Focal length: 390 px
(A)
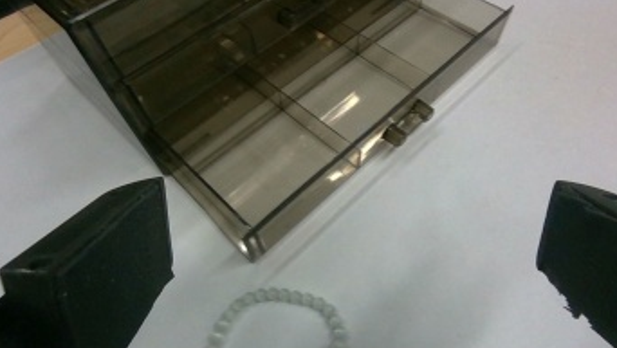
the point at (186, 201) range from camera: 22.4 centimeters
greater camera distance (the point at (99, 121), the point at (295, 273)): The point at (99, 121)
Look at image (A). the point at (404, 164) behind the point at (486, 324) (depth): 5.0 centimeters
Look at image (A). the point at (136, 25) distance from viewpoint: 16.9 centimeters
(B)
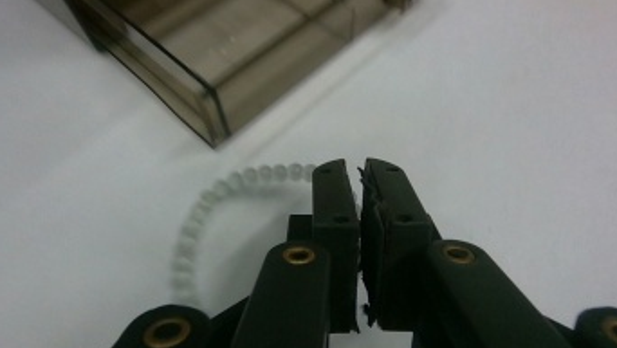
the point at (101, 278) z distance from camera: 13.2 centimeters
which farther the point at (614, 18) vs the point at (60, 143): The point at (614, 18)
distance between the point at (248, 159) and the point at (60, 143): 7.7 centimeters
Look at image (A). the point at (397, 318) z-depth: 18.1 centimeters
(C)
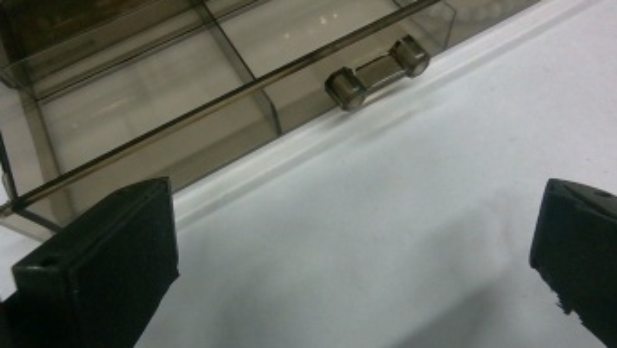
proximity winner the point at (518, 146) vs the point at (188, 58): The point at (518, 146)
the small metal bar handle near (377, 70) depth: 12.7 centimeters
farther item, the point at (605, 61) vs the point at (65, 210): The point at (605, 61)
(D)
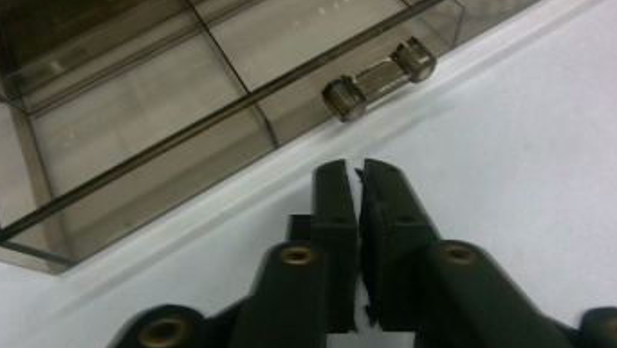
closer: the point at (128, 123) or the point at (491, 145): The point at (491, 145)
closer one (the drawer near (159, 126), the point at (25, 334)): The point at (25, 334)
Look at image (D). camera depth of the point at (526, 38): 13.7 centimeters
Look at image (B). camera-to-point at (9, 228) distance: 14.2 centimeters
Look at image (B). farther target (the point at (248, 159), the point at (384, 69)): The point at (384, 69)
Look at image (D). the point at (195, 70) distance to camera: 15.1 centimeters
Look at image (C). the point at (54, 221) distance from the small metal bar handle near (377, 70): 10.5 centimeters
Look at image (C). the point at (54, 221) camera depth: 10.8 centimeters
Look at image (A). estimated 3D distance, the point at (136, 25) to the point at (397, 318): 17.5 centimeters
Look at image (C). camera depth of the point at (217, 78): 15.5 centimeters
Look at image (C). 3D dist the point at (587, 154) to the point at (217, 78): 13.4 centimeters
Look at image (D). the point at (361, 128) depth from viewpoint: 13.0 centimeters
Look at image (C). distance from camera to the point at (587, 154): 12.5 centimeters
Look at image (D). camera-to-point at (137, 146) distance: 14.0 centimeters
